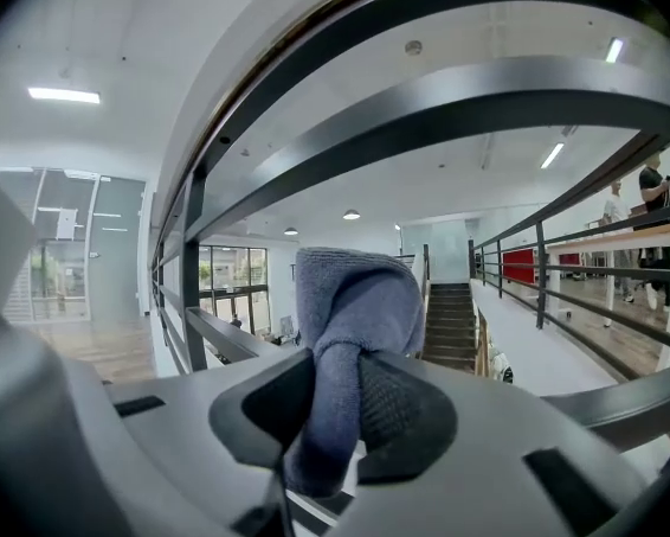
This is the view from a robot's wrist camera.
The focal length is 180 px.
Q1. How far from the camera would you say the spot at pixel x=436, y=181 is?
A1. 5.21 m.

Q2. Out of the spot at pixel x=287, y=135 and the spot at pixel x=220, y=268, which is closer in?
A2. The spot at pixel x=287, y=135.

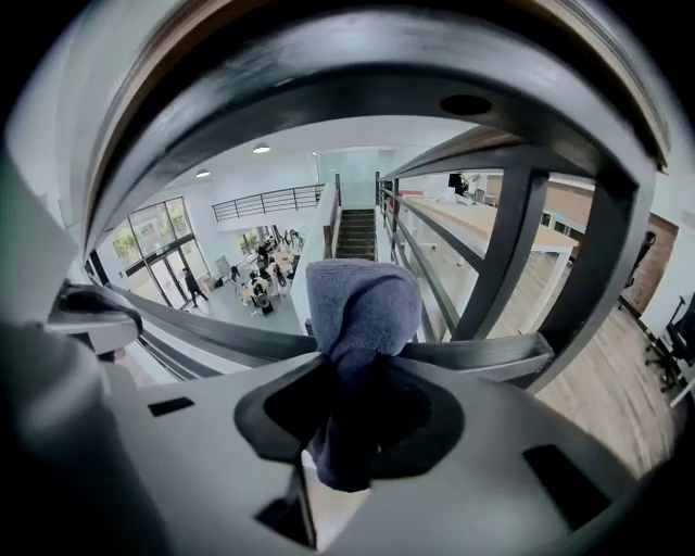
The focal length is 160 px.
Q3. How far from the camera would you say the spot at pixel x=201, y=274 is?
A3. 6.59 m.

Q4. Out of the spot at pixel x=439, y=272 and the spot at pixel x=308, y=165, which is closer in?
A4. The spot at pixel x=439, y=272.

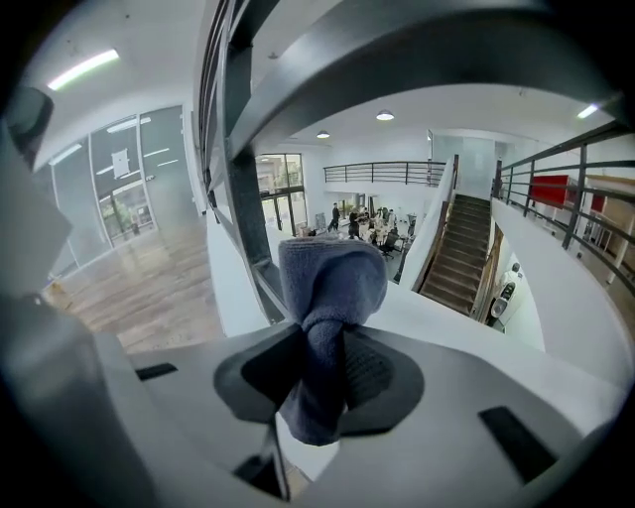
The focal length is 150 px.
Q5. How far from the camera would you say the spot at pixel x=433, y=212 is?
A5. 2.30 m.

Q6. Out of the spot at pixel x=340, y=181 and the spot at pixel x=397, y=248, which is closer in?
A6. The spot at pixel x=397, y=248.

